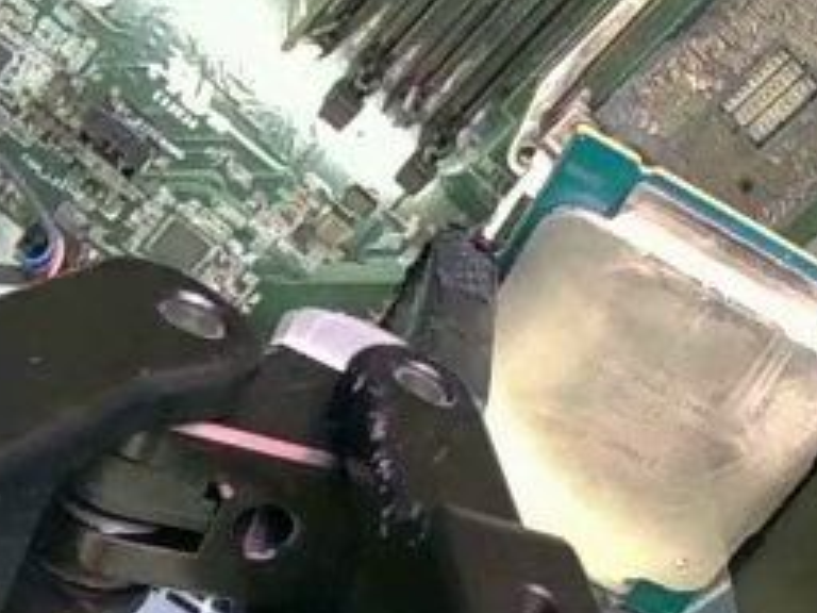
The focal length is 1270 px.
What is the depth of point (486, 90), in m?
0.273
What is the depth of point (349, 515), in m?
0.106
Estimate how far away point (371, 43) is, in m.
0.267
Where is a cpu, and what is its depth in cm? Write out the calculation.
Position in the image: (674, 368)
Endpoints: (495, 297), (800, 477)
Size in the image = √((800 − 495)² + (477 − 297)²) = 354 px
Actual size ≈ 4.2 cm
Distance = focal length × actual size / size in the image = 1270 × 4.2 / 354 = 15.1 cm
